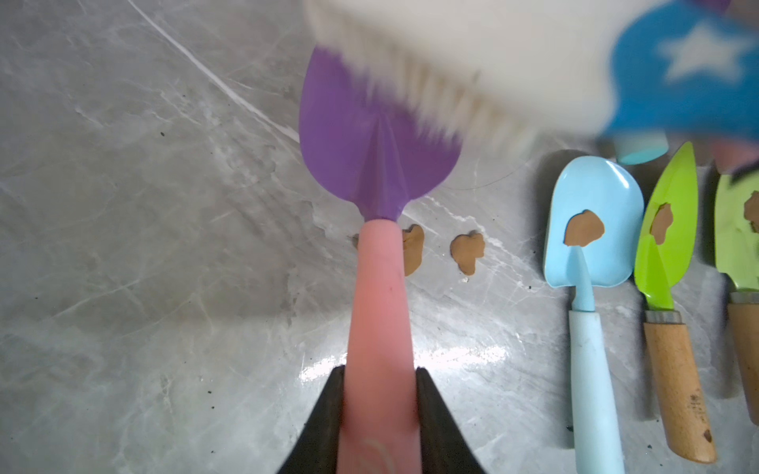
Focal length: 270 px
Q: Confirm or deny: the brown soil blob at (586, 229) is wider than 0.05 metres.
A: nope
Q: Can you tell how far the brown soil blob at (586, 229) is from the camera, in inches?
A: Around 7.6 inches.
